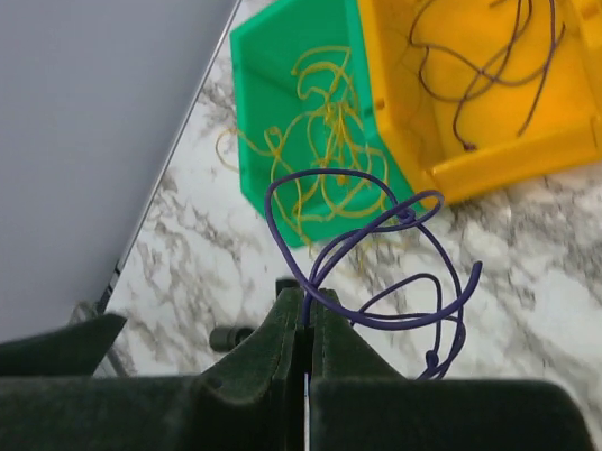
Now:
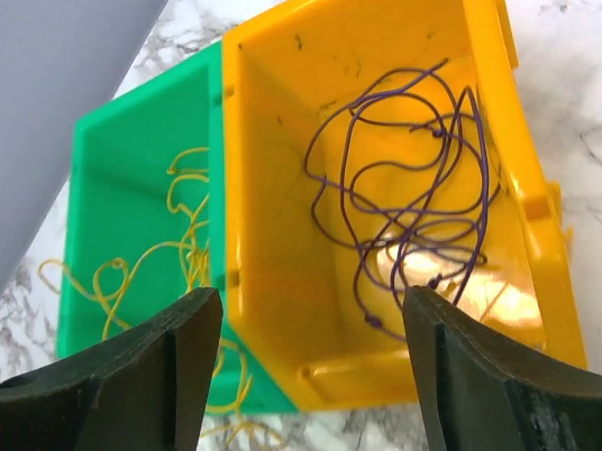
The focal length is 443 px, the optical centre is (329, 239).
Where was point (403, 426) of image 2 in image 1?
[495, 218]
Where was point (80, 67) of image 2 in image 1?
[196, 8]
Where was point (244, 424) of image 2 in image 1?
[370, 244]
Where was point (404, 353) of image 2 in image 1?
[501, 147]
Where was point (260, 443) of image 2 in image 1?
[385, 255]
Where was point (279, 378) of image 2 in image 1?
[410, 176]
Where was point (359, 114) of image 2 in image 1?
[448, 1]
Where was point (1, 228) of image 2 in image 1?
[143, 149]
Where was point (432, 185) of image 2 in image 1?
[510, 41]
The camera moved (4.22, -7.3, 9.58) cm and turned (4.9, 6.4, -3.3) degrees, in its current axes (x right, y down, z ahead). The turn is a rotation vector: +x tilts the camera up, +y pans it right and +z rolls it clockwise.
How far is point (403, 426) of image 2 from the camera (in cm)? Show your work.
Same point in image 1: (495, 218)
Lens distortion: small
Corrected for the turn = (495, 218) rotated by (-4.9, -6.4, 3.3) degrees = (441, 264)
Shift in y = 264 - 426 = -162 px
Pixels from centre = 264 - 239 = 25 px
Depth = (focal length × move down - pixels from centre × move ahead) / shift = (443 × (-7.3) - 25 × 9.58) / (-162) = (-3233.9 - 239.5) / (-162) = -3473.4 / (-162) = 21.4 cm
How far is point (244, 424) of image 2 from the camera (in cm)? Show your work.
Same point in image 1: (370, 244)
Lens distortion: small
Corrected for the turn = (370, 244) rotated by (-4.9, -6.4, 3.3) degrees = (319, 283)
Shift in y = 283 - 424 = -141 px
Pixels from centre = 283 - 239 = 44 px
Depth = (focal length × move down - pixels from centre × move ahead) / shift = (443 × (-7.3) - 44 × 9.58) / (-141) = (-3233.9 - 421.52) / (-141) = -3655.42 / (-141) = 25.9 cm
